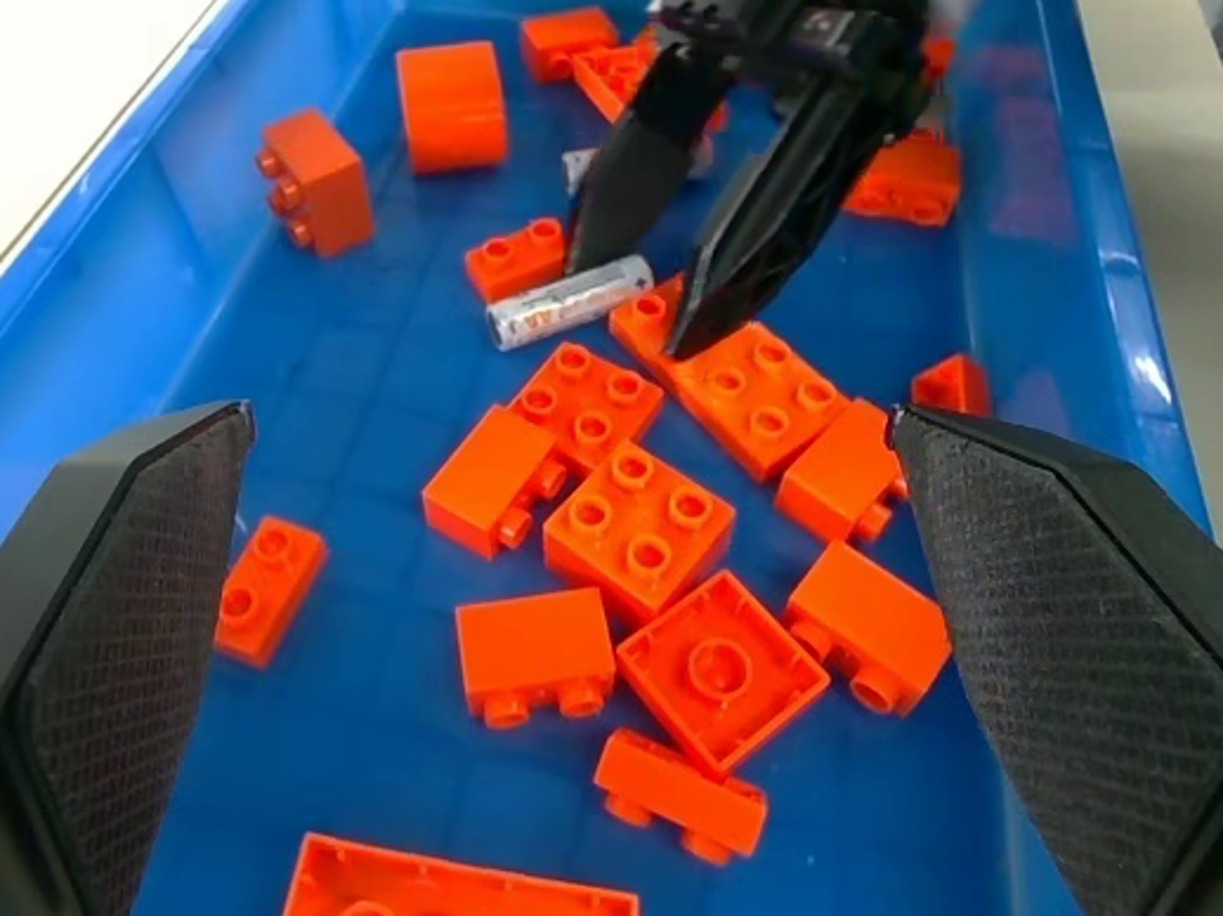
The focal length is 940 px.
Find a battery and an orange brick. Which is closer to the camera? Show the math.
Battery: at (584, 298), depth: about 24.3 cm
Orange brick: at (867, 624), depth: about 17.9 cm
Comparison: 17.9 < 24.3
Closer to the camera: orange brick
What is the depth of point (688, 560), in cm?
18.7
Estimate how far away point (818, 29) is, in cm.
20.1
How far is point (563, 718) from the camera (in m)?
0.184
